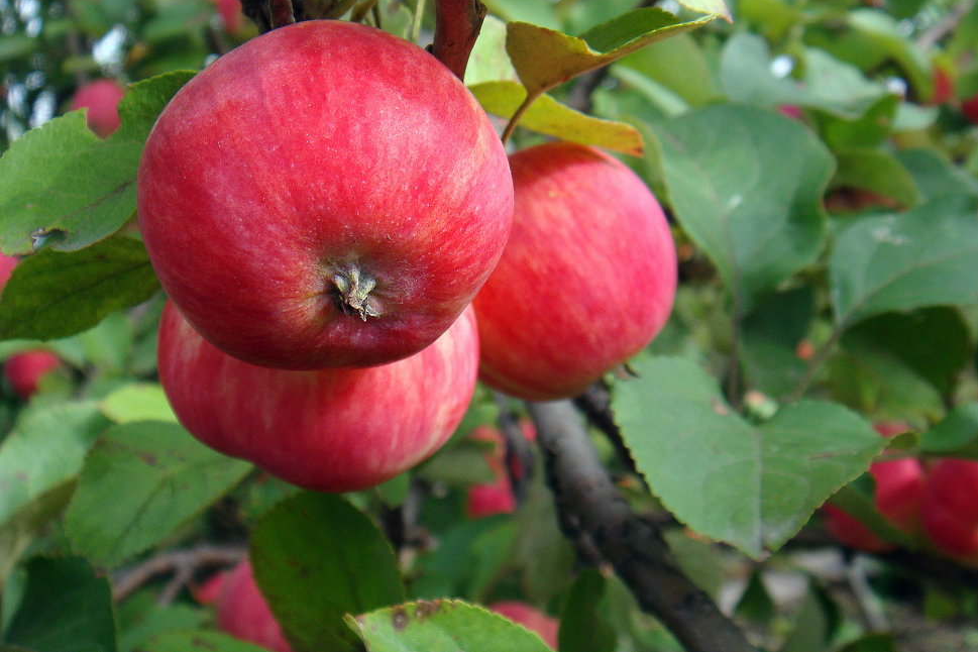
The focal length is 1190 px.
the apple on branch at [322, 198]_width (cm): 7
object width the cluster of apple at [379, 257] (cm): 10
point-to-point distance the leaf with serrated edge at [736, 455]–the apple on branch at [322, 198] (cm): 13
